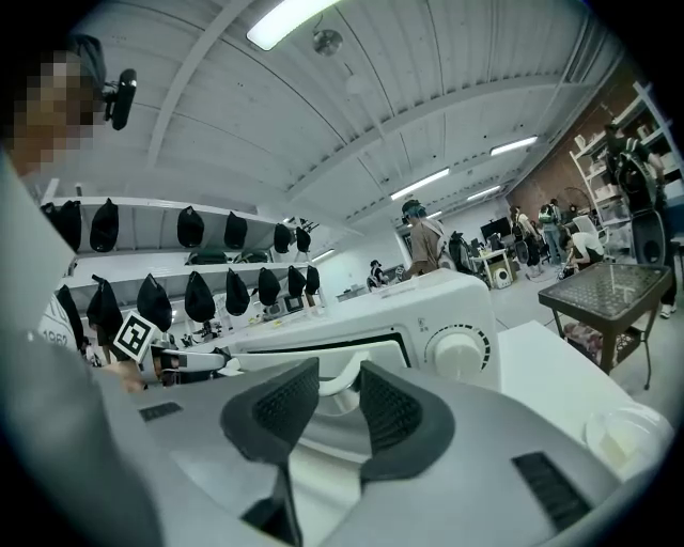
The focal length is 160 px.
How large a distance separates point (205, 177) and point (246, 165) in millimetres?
520

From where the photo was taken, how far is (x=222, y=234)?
111.0 centimetres

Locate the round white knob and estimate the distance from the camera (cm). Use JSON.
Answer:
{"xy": [459, 349], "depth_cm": 9.9}

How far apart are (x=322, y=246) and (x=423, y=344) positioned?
456.4 centimetres

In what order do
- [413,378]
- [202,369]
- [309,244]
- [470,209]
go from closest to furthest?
[413,378]
[202,369]
[309,244]
[470,209]

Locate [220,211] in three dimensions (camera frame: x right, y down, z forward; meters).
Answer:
(-0.827, -0.459, 0.902)

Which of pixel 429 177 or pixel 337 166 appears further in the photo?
pixel 429 177

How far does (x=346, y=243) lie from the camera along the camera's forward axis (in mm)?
4751

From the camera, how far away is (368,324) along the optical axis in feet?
0.490

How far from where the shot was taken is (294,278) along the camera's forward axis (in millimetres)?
1261

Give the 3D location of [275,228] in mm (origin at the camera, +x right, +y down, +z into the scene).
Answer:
(-577, -435, 1307)

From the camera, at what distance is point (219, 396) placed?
0.050 meters

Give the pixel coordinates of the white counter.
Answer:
(555, 374)

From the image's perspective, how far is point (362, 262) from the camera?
460.4cm

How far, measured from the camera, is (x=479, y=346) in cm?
9.7

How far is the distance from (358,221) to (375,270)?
1405 millimetres

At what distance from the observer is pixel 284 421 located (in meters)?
0.066

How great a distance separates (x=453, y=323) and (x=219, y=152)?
7.554 feet

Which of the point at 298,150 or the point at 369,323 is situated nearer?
the point at 369,323
